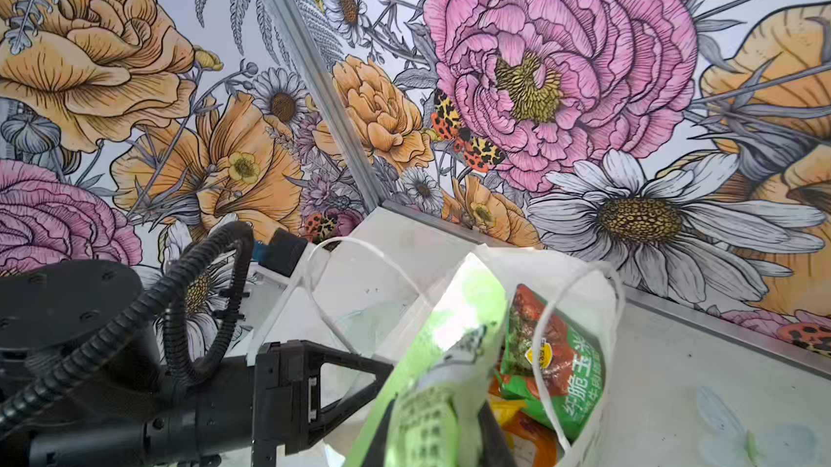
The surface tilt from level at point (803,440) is 0 deg.
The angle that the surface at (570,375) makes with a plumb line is 61 deg.
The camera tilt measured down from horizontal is 40 deg.
